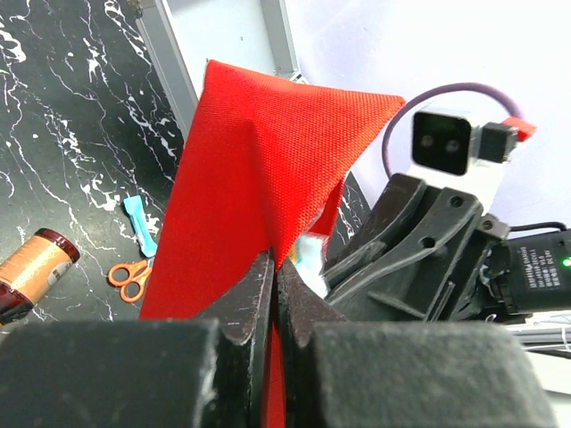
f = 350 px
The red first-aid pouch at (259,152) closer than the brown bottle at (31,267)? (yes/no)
yes
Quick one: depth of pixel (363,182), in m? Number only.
0.814
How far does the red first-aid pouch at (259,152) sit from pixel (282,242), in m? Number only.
0.044
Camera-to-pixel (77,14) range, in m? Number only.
0.448
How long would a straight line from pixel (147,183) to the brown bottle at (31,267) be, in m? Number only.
0.177
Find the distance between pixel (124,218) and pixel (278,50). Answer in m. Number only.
0.337
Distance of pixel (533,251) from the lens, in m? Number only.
0.244
